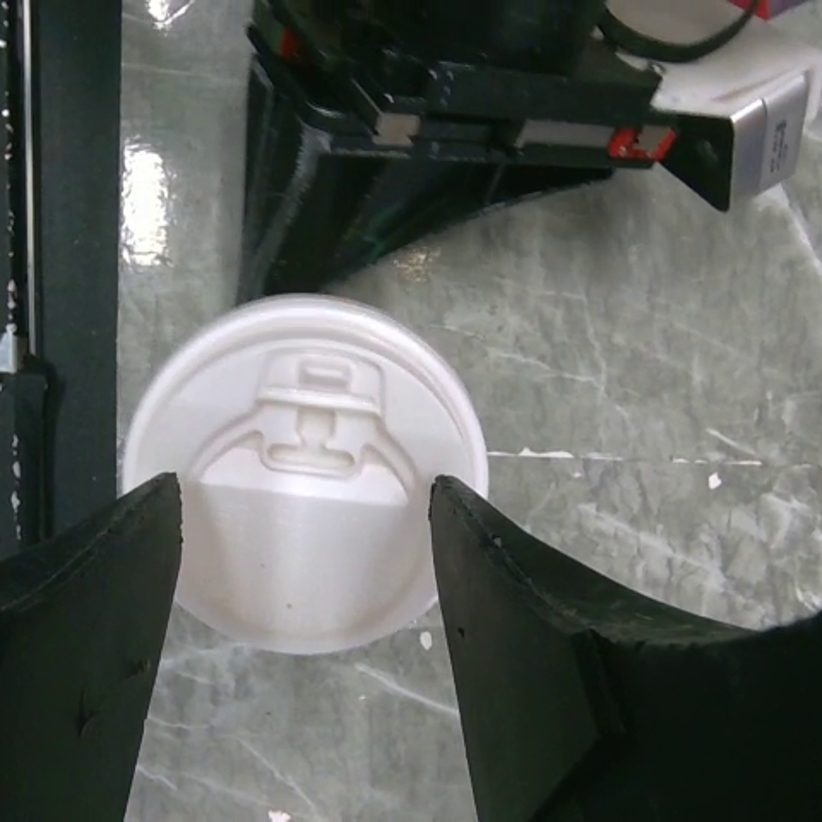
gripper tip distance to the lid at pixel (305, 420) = 0.6 inches
